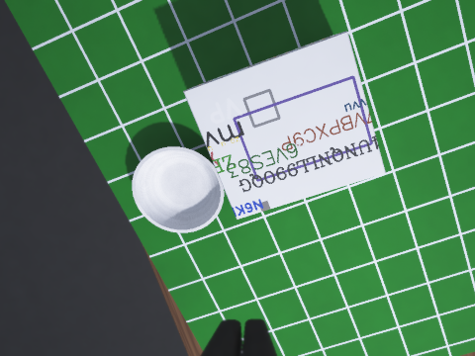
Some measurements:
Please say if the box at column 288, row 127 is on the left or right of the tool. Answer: right
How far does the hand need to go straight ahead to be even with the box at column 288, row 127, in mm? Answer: 178
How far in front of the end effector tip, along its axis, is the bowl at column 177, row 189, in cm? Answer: 24.6
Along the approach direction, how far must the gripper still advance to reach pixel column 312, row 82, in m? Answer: 0.178
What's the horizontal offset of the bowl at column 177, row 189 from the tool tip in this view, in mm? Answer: 82 left
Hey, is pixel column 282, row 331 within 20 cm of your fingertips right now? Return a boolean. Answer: False
